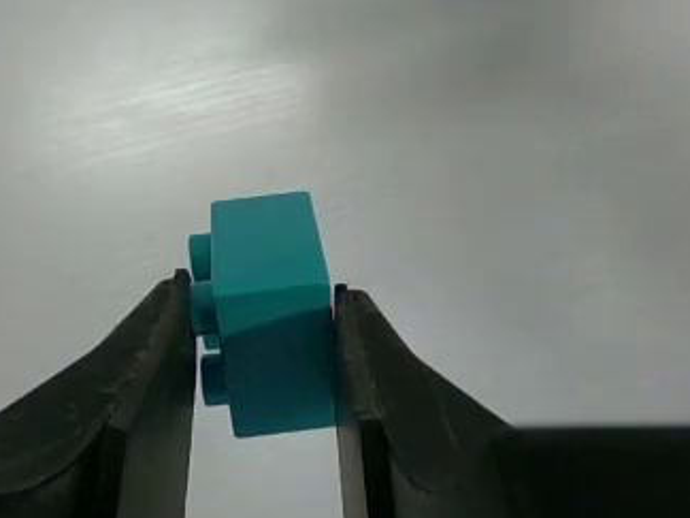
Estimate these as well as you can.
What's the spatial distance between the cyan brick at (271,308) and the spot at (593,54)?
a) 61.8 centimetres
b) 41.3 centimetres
b)
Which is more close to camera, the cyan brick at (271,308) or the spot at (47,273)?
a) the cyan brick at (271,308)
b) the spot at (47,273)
a)
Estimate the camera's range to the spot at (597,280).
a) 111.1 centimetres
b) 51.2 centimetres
b)
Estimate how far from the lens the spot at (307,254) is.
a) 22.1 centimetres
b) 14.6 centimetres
b)
